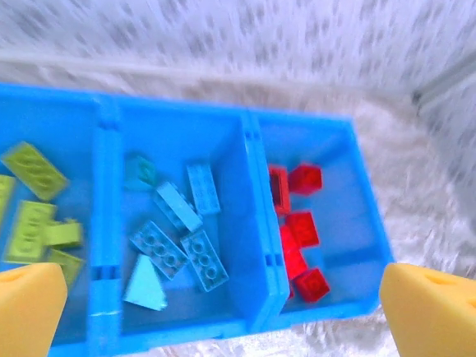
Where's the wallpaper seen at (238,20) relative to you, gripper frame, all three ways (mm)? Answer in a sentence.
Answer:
That's 24 millimetres right, 54 millimetres up and 439 millimetres forward.
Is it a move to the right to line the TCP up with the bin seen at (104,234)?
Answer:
No.
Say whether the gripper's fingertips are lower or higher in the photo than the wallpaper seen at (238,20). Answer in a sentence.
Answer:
In the photo, the gripper's fingertips appear lower than the wallpaper seen at (238,20).
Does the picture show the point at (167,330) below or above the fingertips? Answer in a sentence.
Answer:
The point at (167,330) appears below the fingertips in the picture.
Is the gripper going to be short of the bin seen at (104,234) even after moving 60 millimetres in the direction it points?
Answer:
Yes.
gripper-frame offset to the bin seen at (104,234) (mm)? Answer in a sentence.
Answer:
In the end effector's own frame, reaching the bin seen at (104,234) takes a move of 96 millimetres left, 99 millimetres down and 144 millimetres forward.
